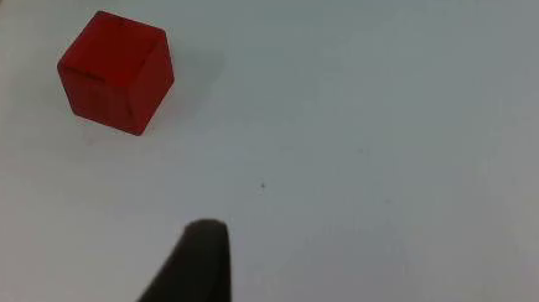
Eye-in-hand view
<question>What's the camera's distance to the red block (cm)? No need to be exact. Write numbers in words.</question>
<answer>Forty-two centimetres</answer>
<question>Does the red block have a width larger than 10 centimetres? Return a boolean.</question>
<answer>False</answer>
